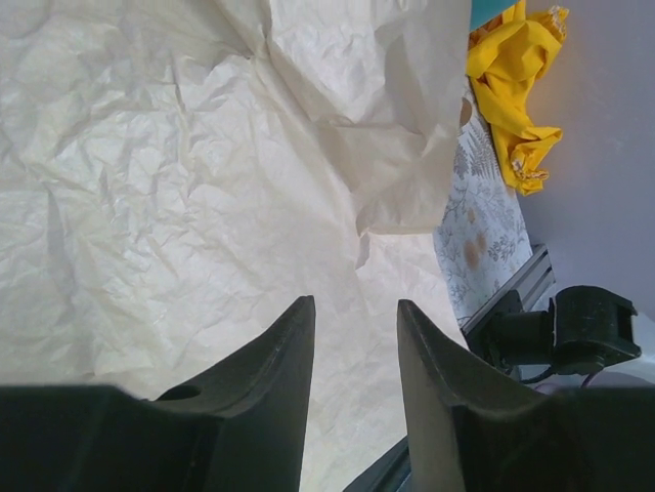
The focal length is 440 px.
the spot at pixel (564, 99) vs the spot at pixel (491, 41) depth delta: 10.6 cm.
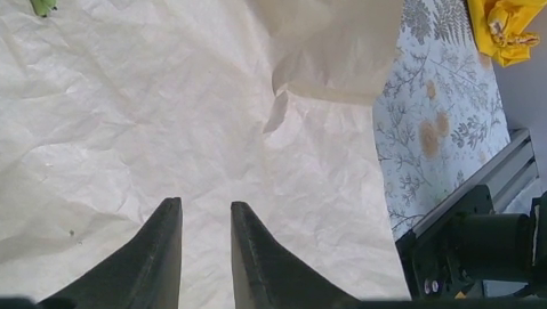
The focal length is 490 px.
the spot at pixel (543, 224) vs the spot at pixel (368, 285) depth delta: 7.6 cm.
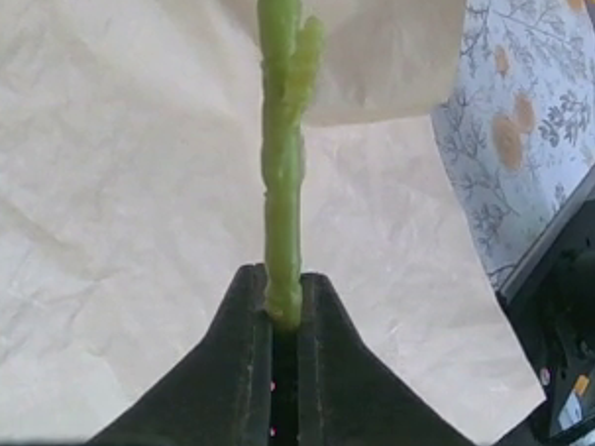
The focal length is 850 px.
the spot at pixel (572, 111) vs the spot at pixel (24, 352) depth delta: 37.0 cm.
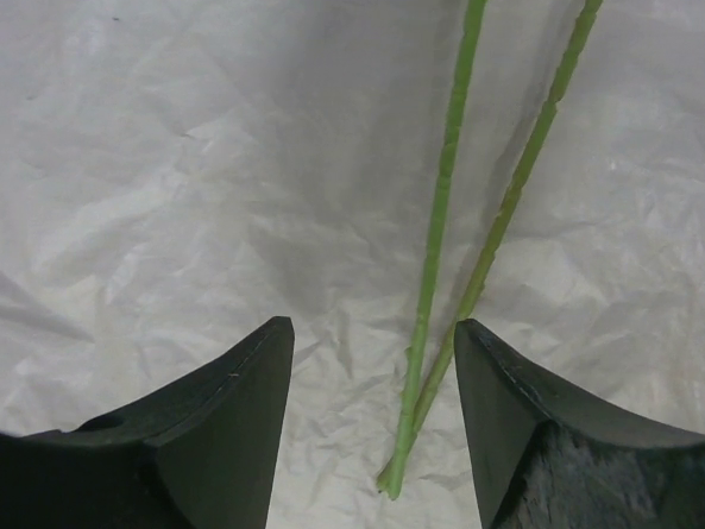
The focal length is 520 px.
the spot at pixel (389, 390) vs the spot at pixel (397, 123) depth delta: 2.6 cm.
